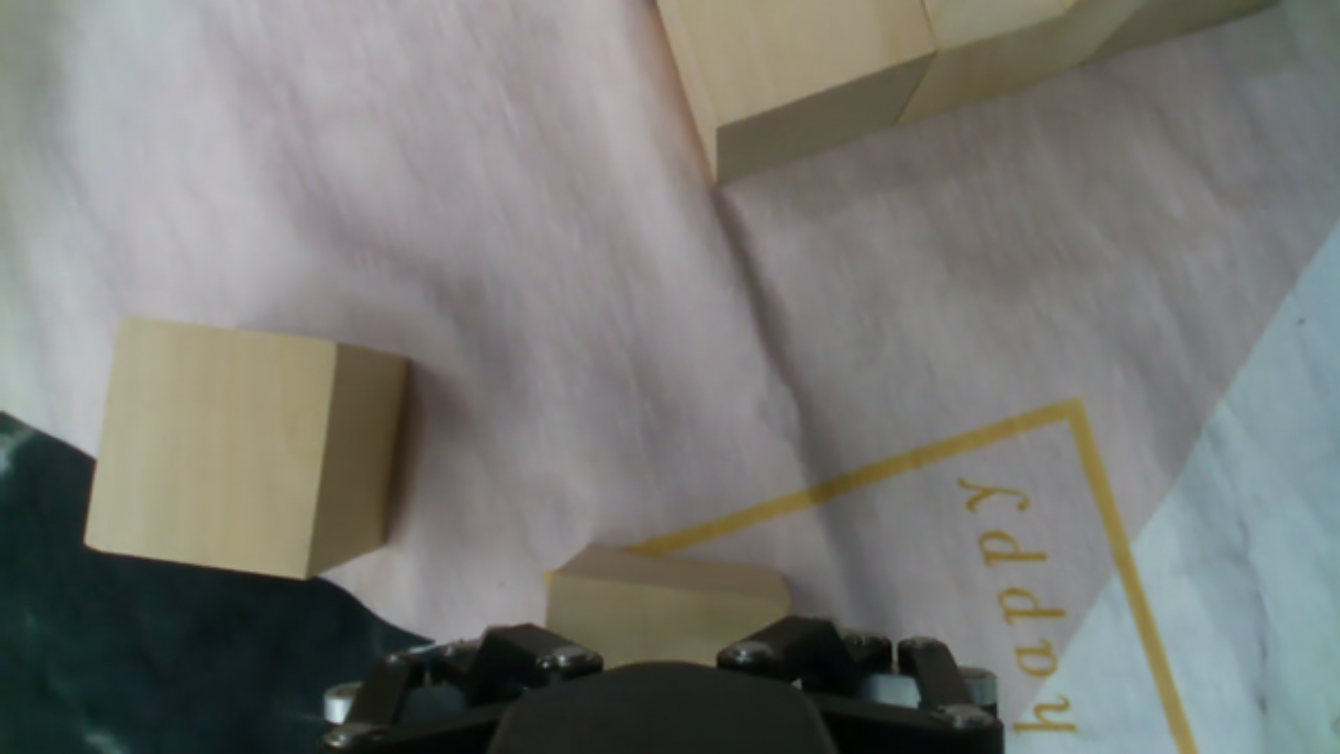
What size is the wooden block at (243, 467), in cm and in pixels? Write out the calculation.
Physical size: about 5.9 cm
Opposite edges: (230, 569), (262, 334)
Size in the image = sqrt((262 - 230)^2 + (569 - 334)^2) = 237 px
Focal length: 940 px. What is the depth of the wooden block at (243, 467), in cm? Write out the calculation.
Depth = focal length * physical size / size in the image = 940 * 5.9 / 237 = 23.4 cm
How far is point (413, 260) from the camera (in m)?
0.299
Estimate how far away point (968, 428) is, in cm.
28.9
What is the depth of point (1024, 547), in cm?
28.6
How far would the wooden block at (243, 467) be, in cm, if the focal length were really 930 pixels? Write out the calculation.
Depth = focal length * physical size / size in the image = 930 * 5.9 / 237 = 23.2 cm
